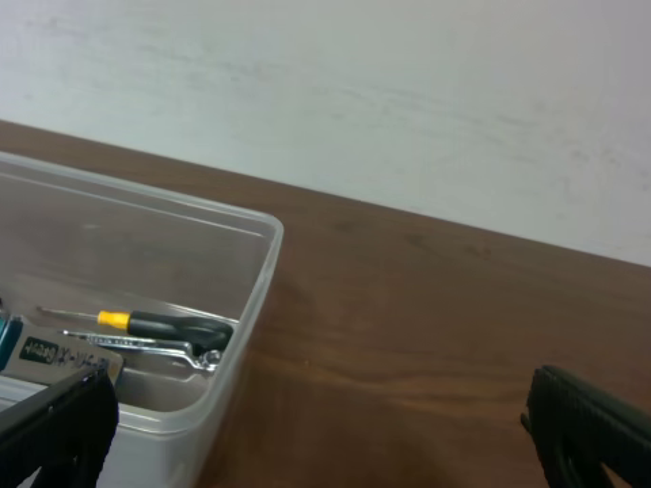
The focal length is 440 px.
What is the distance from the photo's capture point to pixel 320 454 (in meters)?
0.276

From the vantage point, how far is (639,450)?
65 mm

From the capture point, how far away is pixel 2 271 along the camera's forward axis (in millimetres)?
355

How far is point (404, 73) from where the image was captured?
21.14 inches

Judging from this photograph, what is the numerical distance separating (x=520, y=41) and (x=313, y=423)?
1.559ft

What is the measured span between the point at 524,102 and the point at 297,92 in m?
0.280

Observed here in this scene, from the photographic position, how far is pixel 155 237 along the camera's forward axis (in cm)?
33.3

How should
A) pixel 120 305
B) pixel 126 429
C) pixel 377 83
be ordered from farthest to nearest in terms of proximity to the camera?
pixel 377 83, pixel 120 305, pixel 126 429

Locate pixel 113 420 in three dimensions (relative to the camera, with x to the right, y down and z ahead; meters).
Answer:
(-0.047, 0.039, 0.095)

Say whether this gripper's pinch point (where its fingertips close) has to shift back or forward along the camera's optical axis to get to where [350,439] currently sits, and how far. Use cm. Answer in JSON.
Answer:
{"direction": "forward", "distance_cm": 19.4}

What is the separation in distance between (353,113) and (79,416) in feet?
1.746

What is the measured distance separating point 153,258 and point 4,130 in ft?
1.400

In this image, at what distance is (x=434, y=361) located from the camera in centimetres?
37.2

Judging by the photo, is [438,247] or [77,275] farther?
[438,247]

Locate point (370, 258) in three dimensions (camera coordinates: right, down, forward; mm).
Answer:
(50, 16, 495)

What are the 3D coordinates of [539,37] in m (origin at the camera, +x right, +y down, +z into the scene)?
(0.244, -0.237, 0.506)

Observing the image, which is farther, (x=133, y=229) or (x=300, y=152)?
(x=300, y=152)

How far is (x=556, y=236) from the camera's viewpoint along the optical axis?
2.045ft

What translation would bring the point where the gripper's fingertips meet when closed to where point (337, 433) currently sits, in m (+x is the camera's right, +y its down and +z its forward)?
(0.010, 0.091, 0.197)

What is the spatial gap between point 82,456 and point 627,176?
0.670 metres

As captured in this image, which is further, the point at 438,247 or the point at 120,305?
the point at 438,247

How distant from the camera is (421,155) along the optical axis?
23.02 inches

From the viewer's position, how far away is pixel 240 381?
0.312 meters

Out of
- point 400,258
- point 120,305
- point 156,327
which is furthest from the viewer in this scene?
point 400,258

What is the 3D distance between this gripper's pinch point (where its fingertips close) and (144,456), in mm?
123

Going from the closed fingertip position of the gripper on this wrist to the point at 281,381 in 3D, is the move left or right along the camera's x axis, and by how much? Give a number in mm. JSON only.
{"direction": "left", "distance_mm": 29}

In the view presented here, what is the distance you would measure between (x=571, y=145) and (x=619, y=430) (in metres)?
0.580
